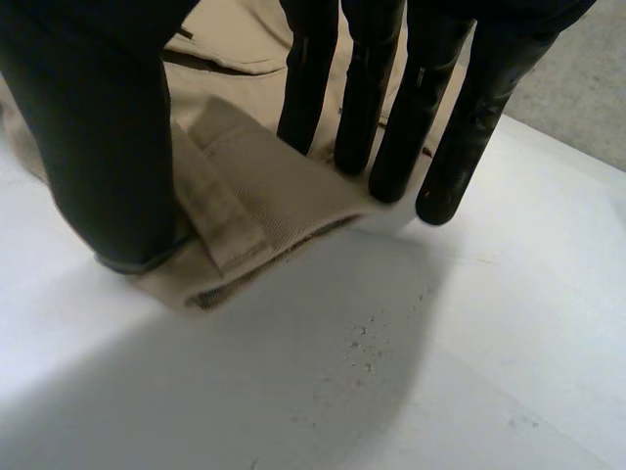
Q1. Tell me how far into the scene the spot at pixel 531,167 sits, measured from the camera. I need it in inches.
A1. It's roughly 13.4 in from the lens.

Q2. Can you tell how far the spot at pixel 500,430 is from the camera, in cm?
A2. Maybe 10.5 cm.

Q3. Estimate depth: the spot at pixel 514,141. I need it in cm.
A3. Around 41.5 cm.

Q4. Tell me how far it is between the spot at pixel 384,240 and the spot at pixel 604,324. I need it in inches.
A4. It's about 4.1 in.

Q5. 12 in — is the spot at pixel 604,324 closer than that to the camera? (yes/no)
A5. Yes.

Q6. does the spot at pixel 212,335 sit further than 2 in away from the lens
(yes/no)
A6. Yes.

